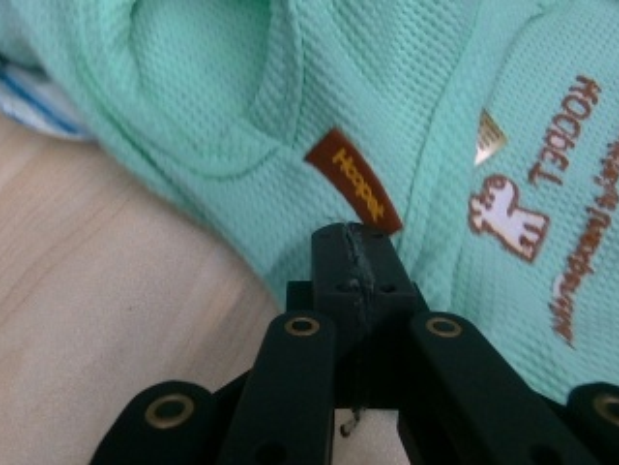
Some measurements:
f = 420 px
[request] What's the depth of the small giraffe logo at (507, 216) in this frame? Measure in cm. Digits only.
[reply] 10.2
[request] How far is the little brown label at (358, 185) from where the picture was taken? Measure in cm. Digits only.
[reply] 9.7
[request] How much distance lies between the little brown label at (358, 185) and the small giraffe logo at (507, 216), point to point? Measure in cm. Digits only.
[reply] 3.8
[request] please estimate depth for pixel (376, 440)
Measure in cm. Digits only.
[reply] 9.3
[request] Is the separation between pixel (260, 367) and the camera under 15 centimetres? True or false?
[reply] True
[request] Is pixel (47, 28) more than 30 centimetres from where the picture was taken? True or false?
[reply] False
